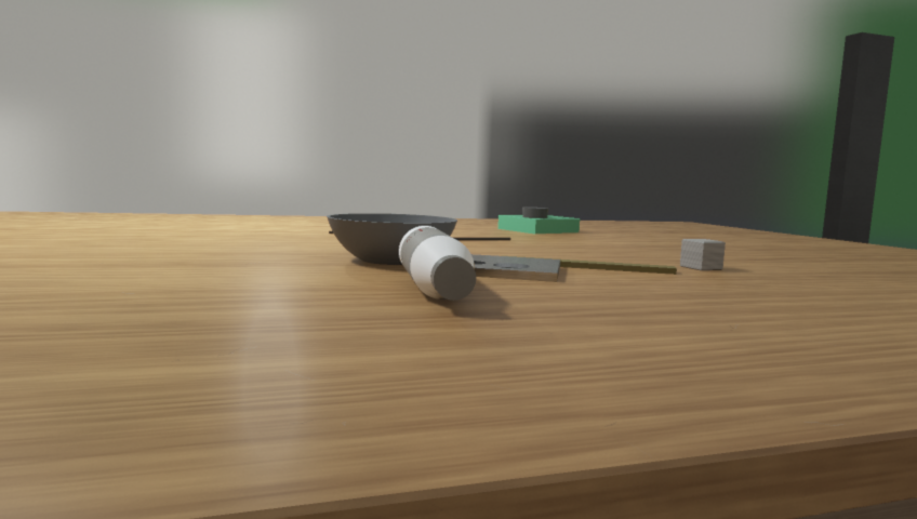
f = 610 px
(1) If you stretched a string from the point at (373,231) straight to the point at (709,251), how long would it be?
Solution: 372 millimeters
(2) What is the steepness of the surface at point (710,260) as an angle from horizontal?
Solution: 90°
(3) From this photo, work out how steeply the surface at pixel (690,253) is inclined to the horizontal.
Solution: 90°
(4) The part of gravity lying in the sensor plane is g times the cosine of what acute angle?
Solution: 8°
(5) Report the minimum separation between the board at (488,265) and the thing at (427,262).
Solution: 14 millimeters
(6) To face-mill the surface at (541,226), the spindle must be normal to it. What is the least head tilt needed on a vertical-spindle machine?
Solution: 90°
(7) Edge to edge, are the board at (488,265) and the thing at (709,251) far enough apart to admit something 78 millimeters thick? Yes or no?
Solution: yes
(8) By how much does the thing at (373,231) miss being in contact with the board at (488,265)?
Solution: 24 millimeters
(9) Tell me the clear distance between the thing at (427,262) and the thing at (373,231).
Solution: 37 millimeters
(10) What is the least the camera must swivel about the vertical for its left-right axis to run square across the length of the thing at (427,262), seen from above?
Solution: 11°
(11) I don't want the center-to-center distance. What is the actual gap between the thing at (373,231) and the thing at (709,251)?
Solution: 261 millimeters
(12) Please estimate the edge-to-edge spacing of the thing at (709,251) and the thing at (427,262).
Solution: 296 millimeters
